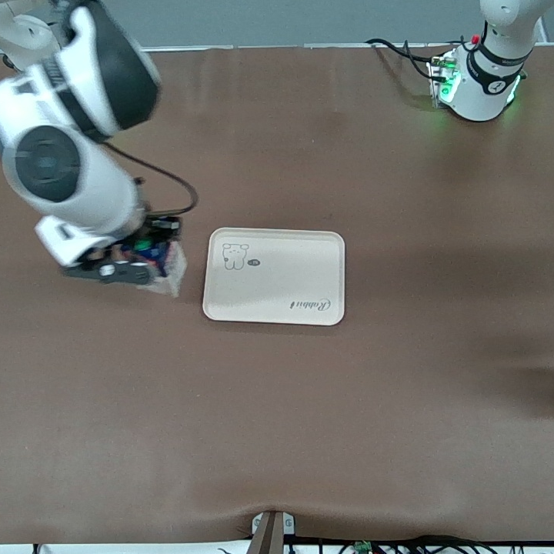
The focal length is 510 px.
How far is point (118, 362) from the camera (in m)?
1.08
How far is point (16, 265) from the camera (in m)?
1.16
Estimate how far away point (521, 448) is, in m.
1.00
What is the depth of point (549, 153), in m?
1.23
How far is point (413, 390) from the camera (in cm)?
103.6
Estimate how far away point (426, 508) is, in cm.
95.7
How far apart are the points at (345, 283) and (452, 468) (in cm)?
42.5
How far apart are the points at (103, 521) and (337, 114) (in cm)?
105.0
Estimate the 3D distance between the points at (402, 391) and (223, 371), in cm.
36.9
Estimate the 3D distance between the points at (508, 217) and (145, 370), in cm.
88.4
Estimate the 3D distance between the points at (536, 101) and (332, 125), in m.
0.52
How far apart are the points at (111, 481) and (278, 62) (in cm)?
107.0
